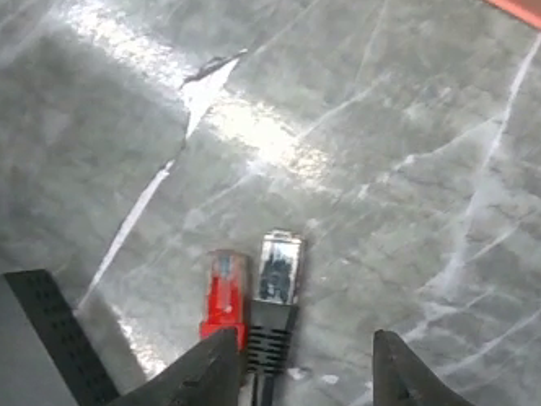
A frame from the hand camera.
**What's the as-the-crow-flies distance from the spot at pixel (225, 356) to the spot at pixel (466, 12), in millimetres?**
That's roughly 126 mm.

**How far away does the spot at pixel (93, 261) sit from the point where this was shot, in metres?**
It's 0.206 m away.

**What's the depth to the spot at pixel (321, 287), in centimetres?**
Looks like 19.4 cm.

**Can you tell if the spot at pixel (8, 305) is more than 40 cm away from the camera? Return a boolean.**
false

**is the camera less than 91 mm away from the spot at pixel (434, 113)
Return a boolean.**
false

